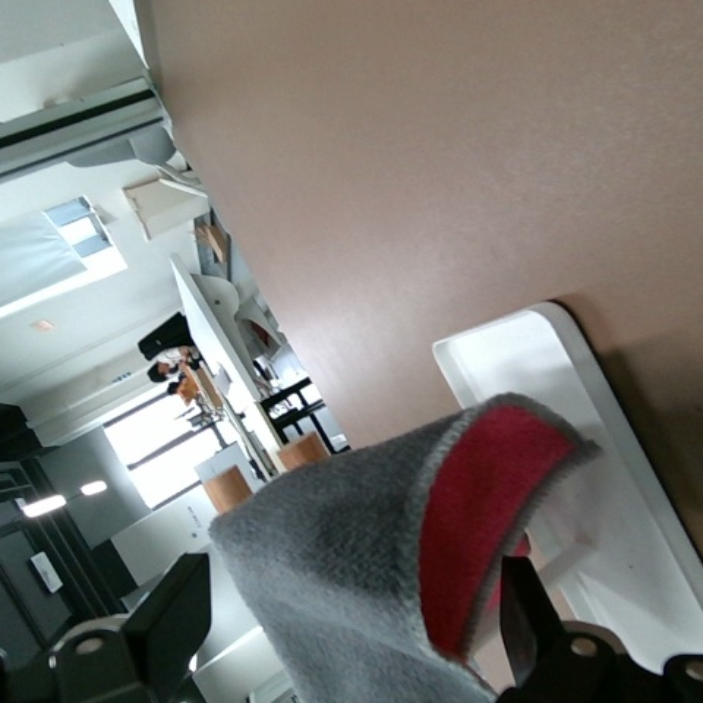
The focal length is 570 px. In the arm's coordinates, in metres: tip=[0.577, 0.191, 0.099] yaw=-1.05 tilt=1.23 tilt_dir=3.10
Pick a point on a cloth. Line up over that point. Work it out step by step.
Cloth: pixel (343, 557)
Going straight down, the gripper lands at: (355, 572)
Gap right in the picture ≈ 0.000 m
Gap up in the picture ≈ 0.024 m
Picture right, in the arm's axes = (cos(yaw), sin(yaw)) = (cos(-1.05), sin(-1.05)) = (0.498, -0.867)
Picture up, in the arm's axes = (-sin(yaw), cos(yaw)) = (0.867, 0.498)
Move = gap right * picture right + gap up * picture up = 0.000 * (0.498, -0.867) + 0.024 * (0.867, 0.498) = (0.021, 0.012) m
Goal = tip + move = (0.577, 0.191) + (0.021, 0.012) = (0.598, 0.203) m
Length of the move = sqrt(0.021^2 + 0.012^2) = 0.024 m
Lined up before moving (within 0.02 m)? 0.024 >= 0.02, so no
